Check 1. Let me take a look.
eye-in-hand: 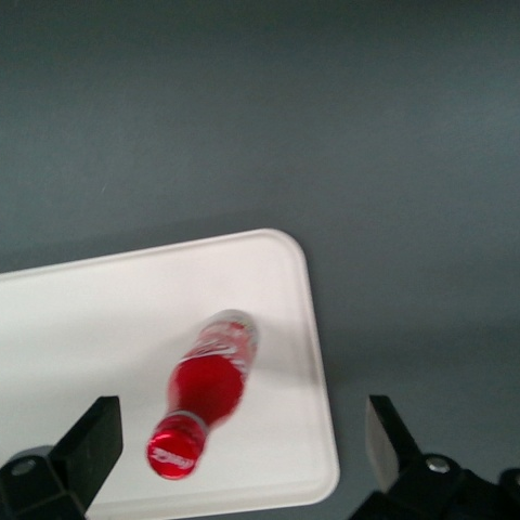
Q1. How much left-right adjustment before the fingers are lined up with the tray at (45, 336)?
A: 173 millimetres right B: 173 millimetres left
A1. B

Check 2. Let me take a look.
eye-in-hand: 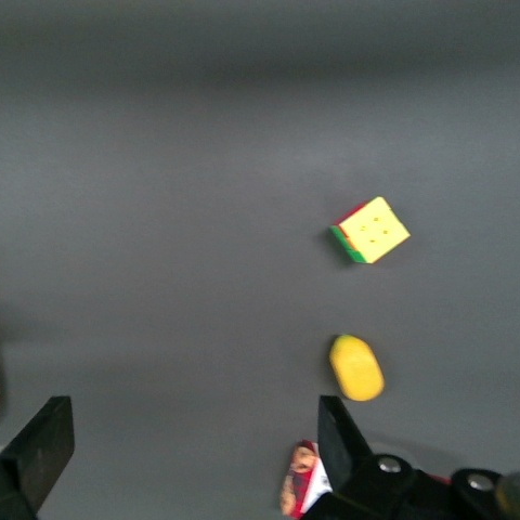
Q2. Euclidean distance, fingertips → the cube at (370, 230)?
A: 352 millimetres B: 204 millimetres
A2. A

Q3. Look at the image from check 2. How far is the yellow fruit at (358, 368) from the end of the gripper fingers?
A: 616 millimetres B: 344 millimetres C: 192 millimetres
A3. B

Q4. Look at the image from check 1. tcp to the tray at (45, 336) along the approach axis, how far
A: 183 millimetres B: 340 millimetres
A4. A

